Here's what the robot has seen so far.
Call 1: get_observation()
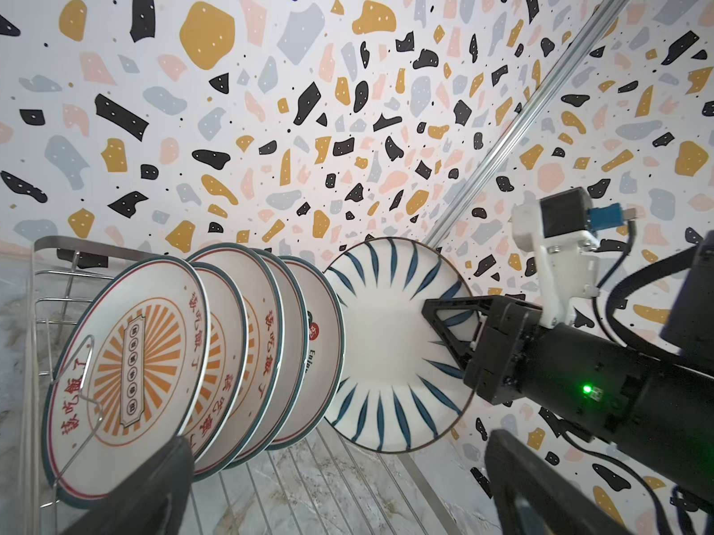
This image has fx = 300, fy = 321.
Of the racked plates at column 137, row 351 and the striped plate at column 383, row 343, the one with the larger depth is the striped plate.
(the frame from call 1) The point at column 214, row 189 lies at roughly 460 mm from the camera.
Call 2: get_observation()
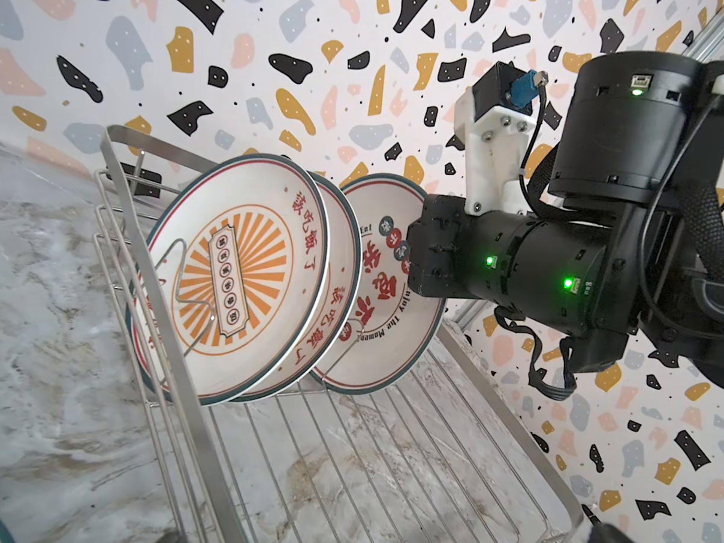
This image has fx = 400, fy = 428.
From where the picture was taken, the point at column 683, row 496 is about 555 mm away.
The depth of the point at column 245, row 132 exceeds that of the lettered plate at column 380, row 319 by 151 mm.
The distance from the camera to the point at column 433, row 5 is 535 mm.
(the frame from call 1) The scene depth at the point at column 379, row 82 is 516 mm.
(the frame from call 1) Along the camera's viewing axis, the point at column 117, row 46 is 321 mm out.
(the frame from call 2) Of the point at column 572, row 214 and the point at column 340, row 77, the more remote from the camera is the point at column 340, row 77.
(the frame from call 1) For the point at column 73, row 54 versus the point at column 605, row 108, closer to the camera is the point at column 73, row 54.
